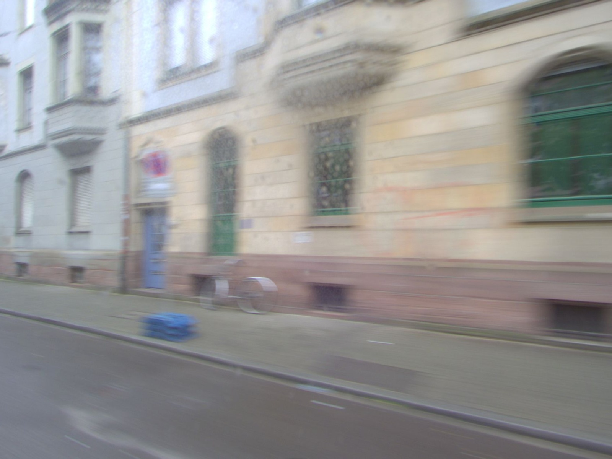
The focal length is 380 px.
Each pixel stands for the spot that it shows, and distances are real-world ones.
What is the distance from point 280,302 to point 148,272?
4725mm

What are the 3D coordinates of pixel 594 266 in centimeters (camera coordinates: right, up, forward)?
(380, -47, 507)

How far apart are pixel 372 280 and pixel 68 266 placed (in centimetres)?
1017

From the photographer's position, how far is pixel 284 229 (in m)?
7.61

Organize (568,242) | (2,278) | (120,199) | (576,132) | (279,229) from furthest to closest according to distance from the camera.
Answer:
1. (2,278)
2. (120,199)
3. (576,132)
4. (279,229)
5. (568,242)

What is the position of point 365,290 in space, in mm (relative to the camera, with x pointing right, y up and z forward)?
(1038, -1030, 6607)

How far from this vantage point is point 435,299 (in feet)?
19.7

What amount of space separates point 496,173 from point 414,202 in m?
1.25

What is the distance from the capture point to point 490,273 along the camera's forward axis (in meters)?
5.64

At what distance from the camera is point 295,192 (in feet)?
24.6

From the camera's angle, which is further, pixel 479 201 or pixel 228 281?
pixel 228 281

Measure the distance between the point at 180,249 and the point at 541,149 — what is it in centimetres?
912

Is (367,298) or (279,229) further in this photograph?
(279,229)

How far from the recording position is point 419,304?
6.12 meters

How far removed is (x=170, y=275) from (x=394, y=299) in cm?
564

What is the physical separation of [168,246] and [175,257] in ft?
1.08

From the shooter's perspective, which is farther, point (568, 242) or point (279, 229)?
point (279, 229)

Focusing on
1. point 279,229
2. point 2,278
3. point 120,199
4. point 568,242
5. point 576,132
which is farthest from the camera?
point 2,278

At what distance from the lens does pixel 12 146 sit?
1428 cm

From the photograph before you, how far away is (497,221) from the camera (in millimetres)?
5668

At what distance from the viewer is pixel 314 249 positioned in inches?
285

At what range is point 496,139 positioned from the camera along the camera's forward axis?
5725 mm

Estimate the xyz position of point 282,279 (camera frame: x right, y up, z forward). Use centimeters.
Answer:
(-49, -97, 751)
